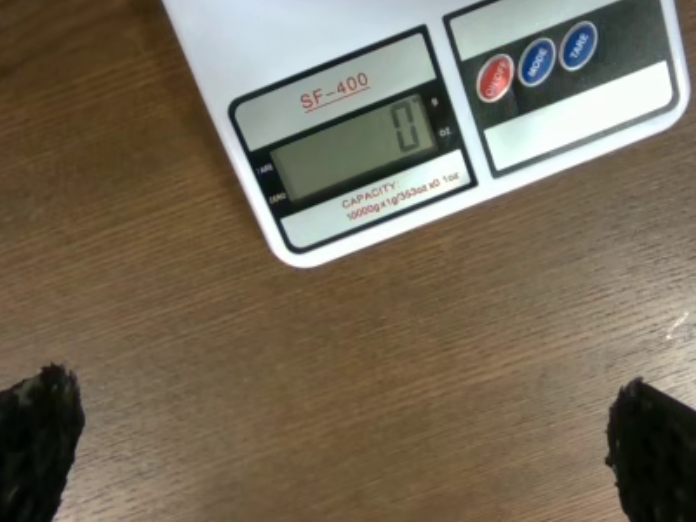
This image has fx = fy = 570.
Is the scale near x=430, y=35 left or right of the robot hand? right
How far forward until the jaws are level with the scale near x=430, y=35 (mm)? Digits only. 114
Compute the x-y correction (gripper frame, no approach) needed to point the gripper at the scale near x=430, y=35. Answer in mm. right by 24, up by 43
